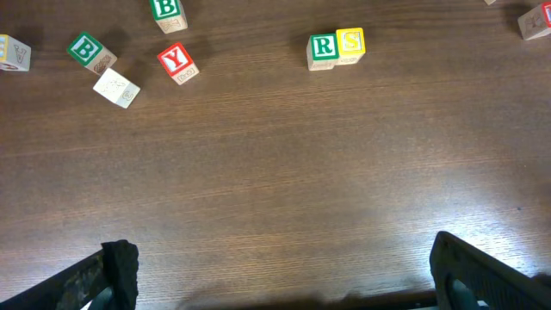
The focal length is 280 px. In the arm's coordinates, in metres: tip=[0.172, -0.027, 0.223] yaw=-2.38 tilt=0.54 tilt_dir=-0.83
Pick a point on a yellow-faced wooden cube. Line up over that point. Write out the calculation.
Yellow-faced wooden cube: at (350, 40)
Spot straight below the gripper: (272, 200)
Gap right in the image: about 0.086 m
Gap up in the image: about 0.182 m
Image right, in the arm's axes = (cos(yaw), sin(yaw)) = (cos(-2.38), sin(-2.38)) = (-0.724, -0.690)
Image up, in the arm's axes = (-sin(yaw), cos(yaw)) = (0.690, -0.724)
Move = gap right * image right + gap up * image up = 0.086 * (-0.724, -0.690) + 0.182 * (0.690, -0.724) = (0.063, -0.191) m
New position = tip + move = (0.172, -0.027) + (0.063, -0.191) = (0.235, -0.218) m
Length of the move = sqrt(0.063^2 + (-0.191)^2) = 0.201 m
Lined up already (within 0.02 m)? 0.201 >= 0.02, so no
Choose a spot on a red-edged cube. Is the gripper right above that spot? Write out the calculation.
Red-edged cube: at (175, 58)
Spot straight below the gripper: (272, 200)
Gap right in the image: about -0.109 m
Gap up in the image: about 0.155 m
Image right, in the arm's axes = (cos(yaw), sin(yaw)) = (cos(-2.38), sin(-2.38)) = (-0.724, -0.690)
Image up, in the arm's axes = (-sin(yaw), cos(yaw)) = (0.690, -0.724)
Move = gap right * image right + gap up * image up = -0.109 * (-0.724, -0.690) + 0.155 * (0.690, -0.724) = (0.186, -0.037) m
New position = tip + move = (0.172, -0.027) + (0.186, -0.037) = (0.358, -0.064) m
Length of the move = sqrt(0.186^2 + (-0.037)^2) = 0.190 m
Lined up (within 0.02 m)? 0.190 >= 0.02, so no
